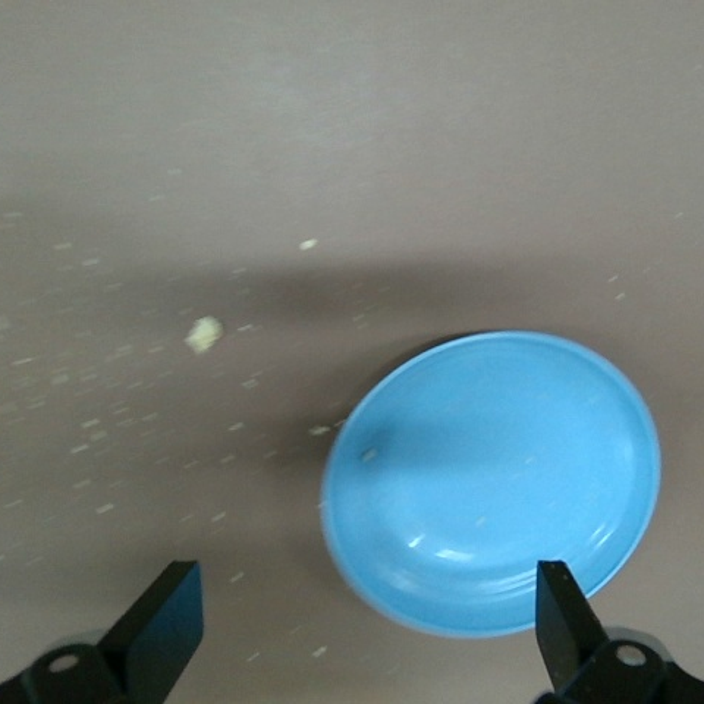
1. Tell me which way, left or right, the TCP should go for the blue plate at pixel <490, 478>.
right
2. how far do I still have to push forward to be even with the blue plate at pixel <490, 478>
7.2 in
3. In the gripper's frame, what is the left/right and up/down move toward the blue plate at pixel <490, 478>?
right 2.4 in, then down 1.1 in
